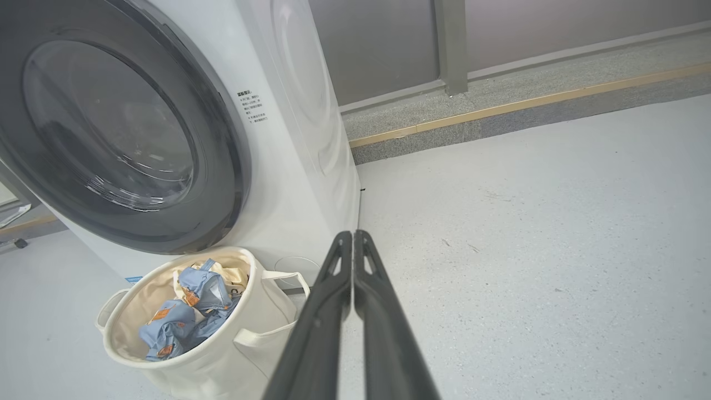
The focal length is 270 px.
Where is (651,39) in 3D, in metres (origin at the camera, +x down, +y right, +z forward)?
(-0.678, 1.282, 1.081)

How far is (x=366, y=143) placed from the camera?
1.11 m

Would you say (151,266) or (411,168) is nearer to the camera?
(151,266)

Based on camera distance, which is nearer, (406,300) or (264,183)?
(264,183)

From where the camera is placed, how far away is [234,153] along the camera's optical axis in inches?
16.34

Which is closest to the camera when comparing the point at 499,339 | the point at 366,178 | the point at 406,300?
the point at 499,339

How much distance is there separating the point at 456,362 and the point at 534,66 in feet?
4.22

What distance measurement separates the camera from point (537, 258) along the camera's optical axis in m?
0.60

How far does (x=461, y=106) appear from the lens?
1.08 metres

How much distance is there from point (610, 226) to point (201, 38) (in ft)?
2.90

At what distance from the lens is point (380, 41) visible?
118.6 centimetres

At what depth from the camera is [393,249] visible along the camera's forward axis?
735mm

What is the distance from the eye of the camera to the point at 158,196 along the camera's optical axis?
1.770ft

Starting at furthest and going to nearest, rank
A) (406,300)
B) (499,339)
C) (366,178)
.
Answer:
(366,178)
(406,300)
(499,339)

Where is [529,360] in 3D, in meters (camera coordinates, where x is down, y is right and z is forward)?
(0.273, 0.295, 0.445)

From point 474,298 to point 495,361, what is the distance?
5.03 inches

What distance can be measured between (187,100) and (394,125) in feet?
2.81

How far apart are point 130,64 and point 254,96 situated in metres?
0.17

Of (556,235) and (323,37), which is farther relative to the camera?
(323,37)

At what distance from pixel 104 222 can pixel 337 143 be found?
53.9 centimetres

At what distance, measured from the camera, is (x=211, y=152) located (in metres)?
0.42

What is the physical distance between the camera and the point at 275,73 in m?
0.42

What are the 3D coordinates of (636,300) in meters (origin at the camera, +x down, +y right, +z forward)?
(0.186, 0.509, 0.463)
